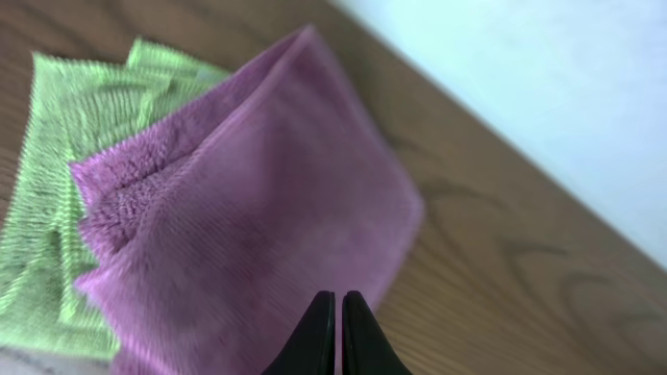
Which one is farther, camera-wise: the surface at (460, 234) or the folded green cloth at (52, 198)?
the surface at (460, 234)
Range to the surface at (181, 55)? Roughly is fine.
21 centimetres
Tell me how far into the scene the surface at (26, 52) sits, measured from the camera. Roughly is fine.
18 centimetres
If I'm looking through this camera, how far away is the surface at (617, 296)? Roughly is fine.
40 centimetres
Kindly provide the distance between the surface at (526, 246) and the surface at (617, 296). Roughly is fine.
17 centimetres
depth from camera for the surface at (526, 246)
Roughly is fine.
34 centimetres
Let me know the depth of the surface at (566, 325). Roughly is fine.
35 centimetres
How far back from the lens is the surface at (597, 304)? Roughly is fine.
38 centimetres
